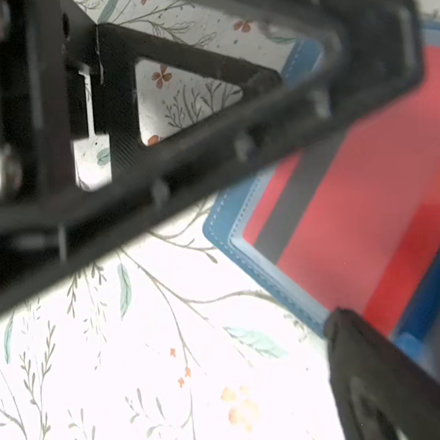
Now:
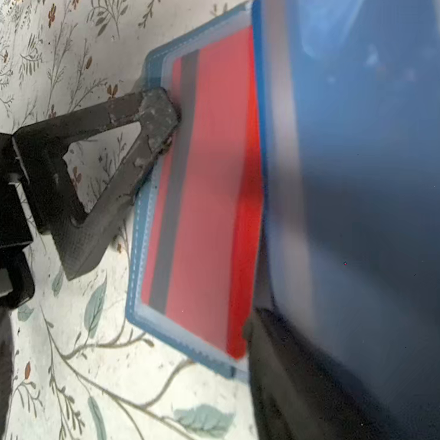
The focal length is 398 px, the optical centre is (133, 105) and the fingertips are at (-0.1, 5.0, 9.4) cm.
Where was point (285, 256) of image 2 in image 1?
out of view
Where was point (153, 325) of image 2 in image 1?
[244, 256]
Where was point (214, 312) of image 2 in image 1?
[338, 292]
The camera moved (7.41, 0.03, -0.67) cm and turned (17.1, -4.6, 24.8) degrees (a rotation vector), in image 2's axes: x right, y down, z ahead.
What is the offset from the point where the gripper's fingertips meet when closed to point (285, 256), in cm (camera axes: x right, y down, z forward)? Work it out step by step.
Same point in image 1: out of view, so can't triangulate
Depth by eye: about 8.6 cm
Right of the camera: about 3.3 cm
Down from the camera: about 3.1 cm
Offset = (right, down, depth) - fingertips = (3.3, 3.1, 8.6) - (-0.1, 5.0, 9.4) = (3.4, -1.9, -0.8) cm
Between the fingers? no
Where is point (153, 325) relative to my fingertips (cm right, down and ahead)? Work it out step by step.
Same point in image 1: (244, 256)
Lens distortion: small
Without the rotation = (244, 256) rotated by (-17.1, 4.6, -24.8) degrees = (392, 333)
Shift in x = 392 - 153 = 239 px
Pixels from centre = 392 - 133 = 259 px
Depth = (focal length * move right - pixels from centre * move ahead) / shift = (398 * 7.41 - 259 * (-0.67)) / 239 = (2949.18 - (-173.53)) / 239 = 3122.71 / 239 = 13.1 cm
Right of the camera: about 0.7 cm
Down from the camera: about 6.8 cm
Offset = (right, down, depth) - fingertips = (0.7, 6.8, 13.1) - (-0.1, 5.0, 9.4) = (0.8, 1.8, 3.7) cm
Between the fingers? no
